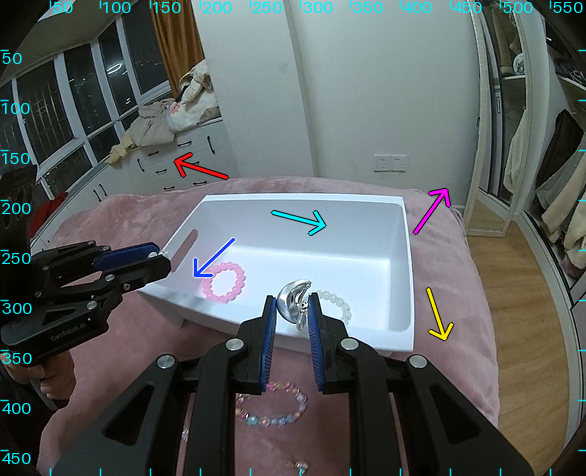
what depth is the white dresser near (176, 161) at 148 centimetres.
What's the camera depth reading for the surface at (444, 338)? 19 centimetres.
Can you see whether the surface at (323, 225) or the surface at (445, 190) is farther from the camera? The surface at (445, 190).
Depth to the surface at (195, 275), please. 33 centimetres.
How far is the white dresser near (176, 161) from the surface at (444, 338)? 183 centimetres.
